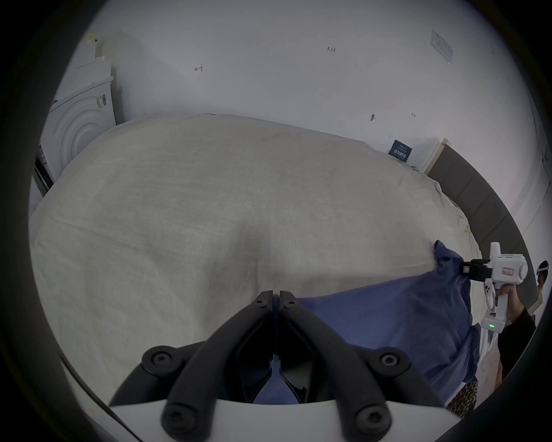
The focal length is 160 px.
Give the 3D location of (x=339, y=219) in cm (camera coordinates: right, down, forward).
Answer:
(12.6, -0.5, 31.3)

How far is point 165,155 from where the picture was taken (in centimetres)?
35.2

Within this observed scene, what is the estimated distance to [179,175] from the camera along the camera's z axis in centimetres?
30.9

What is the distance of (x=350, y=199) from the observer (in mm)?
365

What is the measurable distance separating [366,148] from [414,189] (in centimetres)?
34.1

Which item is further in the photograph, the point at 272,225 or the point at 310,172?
the point at 310,172

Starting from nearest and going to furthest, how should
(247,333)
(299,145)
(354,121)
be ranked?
(247,333) → (299,145) → (354,121)

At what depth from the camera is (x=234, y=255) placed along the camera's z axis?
0.731 ft

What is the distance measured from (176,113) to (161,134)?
1.153 feet

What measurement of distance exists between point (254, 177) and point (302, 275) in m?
0.23

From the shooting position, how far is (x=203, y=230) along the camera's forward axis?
0.24 meters

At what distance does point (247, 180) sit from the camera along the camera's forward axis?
0.33 metres

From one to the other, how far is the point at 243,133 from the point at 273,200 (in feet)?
1.17

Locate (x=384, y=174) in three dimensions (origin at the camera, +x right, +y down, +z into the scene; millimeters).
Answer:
(430, -189, 543)

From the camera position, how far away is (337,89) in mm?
622

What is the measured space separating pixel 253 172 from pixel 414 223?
0.48 m

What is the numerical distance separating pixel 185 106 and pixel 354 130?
98.2 centimetres

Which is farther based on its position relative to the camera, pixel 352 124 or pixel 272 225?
pixel 352 124

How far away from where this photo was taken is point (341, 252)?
0.859 feet

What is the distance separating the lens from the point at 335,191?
14.77 inches

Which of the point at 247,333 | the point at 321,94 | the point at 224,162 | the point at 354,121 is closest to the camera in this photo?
the point at 247,333

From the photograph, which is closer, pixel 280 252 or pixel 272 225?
pixel 280 252

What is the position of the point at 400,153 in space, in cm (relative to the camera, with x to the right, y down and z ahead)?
(83.6, -45.9, 83.6)
